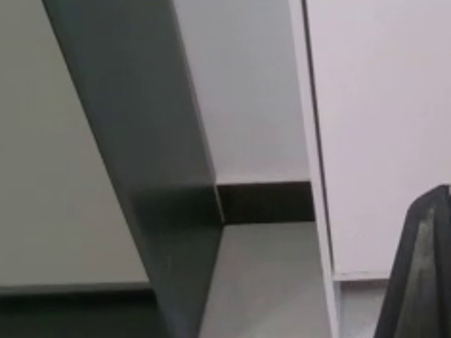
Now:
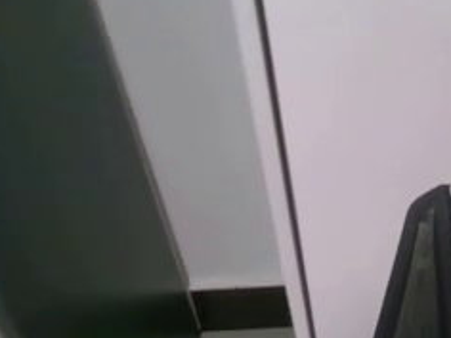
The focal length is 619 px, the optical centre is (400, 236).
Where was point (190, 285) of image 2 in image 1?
[216, 180]
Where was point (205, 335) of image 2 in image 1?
[228, 228]
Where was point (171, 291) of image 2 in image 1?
[202, 184]
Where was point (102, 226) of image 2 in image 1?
[158, 102]
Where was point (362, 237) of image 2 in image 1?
[354, 71]
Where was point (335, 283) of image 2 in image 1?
[336, 110]
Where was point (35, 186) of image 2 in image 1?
[118, 52]
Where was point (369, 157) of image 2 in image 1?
[359, 6]
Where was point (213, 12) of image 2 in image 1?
out of view
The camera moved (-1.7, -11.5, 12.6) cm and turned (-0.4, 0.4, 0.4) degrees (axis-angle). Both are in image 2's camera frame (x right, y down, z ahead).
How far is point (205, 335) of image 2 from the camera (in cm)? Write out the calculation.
Same point in image 1: (228, 228)
Lens distortion: small
Without the rotation = (228, 228) rotated by (0.4, -0.4, -0.4) degrees = (223, 225)
Disparity in y = 225 - 335 = -110 px
Pixels from centre = 225 - 236 = -11 px
Depth = (focal length × move down - pixels from centre × move ahead) / disparity = (619 × (-11.5) - (-11) × 12.6) / (-110) = (-7118.5 - (-138.6)) / (-110) = -6979.9 / (-110) = 63.5 cm
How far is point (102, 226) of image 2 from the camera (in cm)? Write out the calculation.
Same point in image 1: (158, 102)
Lens distortion: small
Without the rotation = (158, 102) rotated by (0.4, -0.4, -0.4) degrees = (152, 99)
Disparity in y = 99 - 226 = -127 px
Pixels from centre = 99 - 236 = -137 px
Depth = (focal length × move down - pixels from centre × move ahead) / disparity = (619 × (-11.5) - (-137) × 12.6) / (-127) = (-7118.5 - (-1726.2)) / (-127) = -5392.3 / (-127) = 42.5 cm
